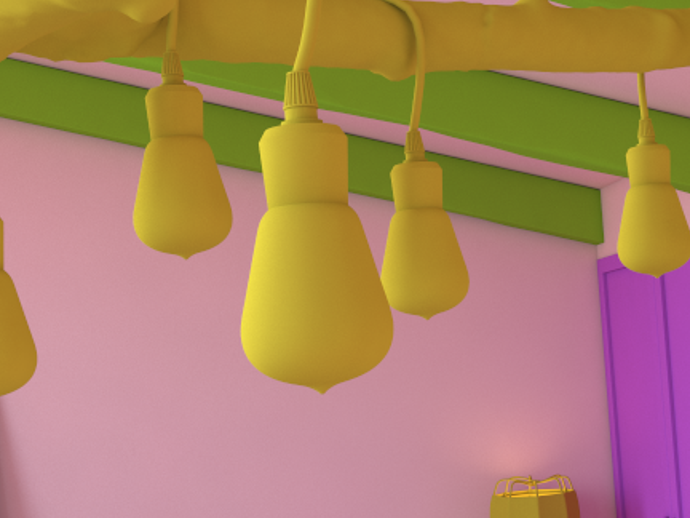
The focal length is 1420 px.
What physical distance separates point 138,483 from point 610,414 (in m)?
2.47

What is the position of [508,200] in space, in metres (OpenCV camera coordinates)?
(0.85, -0.30, 7.31)

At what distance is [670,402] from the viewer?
6.51 m

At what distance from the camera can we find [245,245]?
23.8 feet

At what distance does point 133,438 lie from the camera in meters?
7.08

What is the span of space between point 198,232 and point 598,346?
6.19 meters

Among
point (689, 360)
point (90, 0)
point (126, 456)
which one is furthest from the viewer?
point (126, 456)

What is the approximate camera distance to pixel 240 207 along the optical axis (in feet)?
23.8

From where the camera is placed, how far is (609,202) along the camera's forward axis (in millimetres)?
7247

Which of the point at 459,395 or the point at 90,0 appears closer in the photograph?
the point at 90,0

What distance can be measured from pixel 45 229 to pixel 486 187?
7.27 ft

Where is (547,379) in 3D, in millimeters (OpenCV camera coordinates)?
(1064, 634, 7385)

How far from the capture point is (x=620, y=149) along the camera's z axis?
5601 millimetres

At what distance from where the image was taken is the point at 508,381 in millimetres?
7361

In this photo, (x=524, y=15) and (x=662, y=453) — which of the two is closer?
(x=524, y=15)

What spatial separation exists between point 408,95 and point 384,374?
215 cm

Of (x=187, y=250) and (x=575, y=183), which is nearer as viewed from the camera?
(x=187, y=250)

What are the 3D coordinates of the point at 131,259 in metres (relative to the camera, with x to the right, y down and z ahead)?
(-1.06, 0.01, 7.16)

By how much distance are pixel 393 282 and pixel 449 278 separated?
0.06 m

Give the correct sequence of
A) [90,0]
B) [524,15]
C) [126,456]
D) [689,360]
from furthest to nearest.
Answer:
1. [126,456]
2. [689,360]
3. [524,15]
4. [90,0]

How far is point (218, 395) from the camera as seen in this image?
716 centimetres

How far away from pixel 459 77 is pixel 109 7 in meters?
4.53

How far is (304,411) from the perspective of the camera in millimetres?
7205
